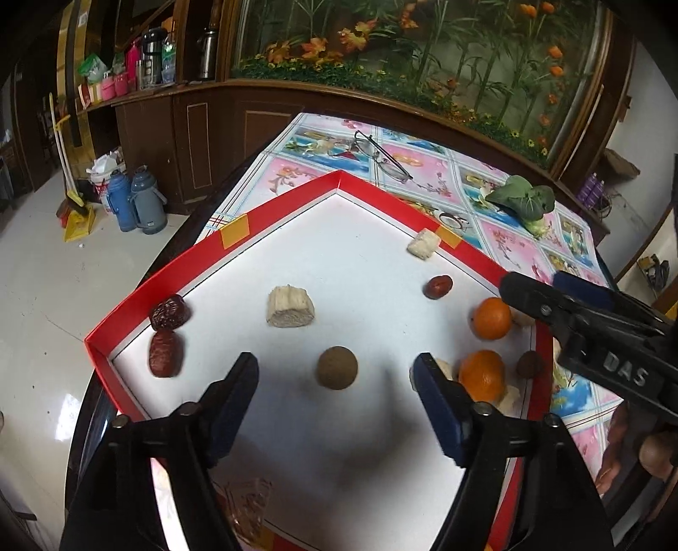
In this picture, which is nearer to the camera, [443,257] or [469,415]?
[469,415]

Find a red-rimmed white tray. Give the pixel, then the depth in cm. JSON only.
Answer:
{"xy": [271, 212], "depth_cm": 18.3}

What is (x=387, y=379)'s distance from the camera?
0.141 meters

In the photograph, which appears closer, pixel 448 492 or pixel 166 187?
pixel 448 492

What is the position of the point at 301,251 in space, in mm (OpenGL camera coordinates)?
(-25, 26, -188)

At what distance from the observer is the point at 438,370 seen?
9.5 centimetres

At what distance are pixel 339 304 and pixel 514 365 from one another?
149 millimetres

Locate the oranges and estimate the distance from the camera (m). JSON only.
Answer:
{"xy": [492, 318], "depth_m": 0.161}

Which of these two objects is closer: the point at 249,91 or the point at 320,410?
the point at 320,410

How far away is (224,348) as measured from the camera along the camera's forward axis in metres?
0.131

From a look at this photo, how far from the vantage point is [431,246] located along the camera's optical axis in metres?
0.202

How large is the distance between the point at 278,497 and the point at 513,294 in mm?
146

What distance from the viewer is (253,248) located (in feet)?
0.590

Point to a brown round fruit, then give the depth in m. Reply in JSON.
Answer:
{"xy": [338, 367], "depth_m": 0.129}

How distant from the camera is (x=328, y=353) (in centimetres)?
13.2

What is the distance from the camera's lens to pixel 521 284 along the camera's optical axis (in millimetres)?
99

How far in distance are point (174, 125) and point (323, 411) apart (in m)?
1.259

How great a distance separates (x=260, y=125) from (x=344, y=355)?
118.2cm

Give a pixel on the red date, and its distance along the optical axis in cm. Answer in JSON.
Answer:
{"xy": [439, 287], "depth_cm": 18.0}

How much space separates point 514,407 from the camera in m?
0.144

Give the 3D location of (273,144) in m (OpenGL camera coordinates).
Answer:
(-0.081, 0.185, -0.296)
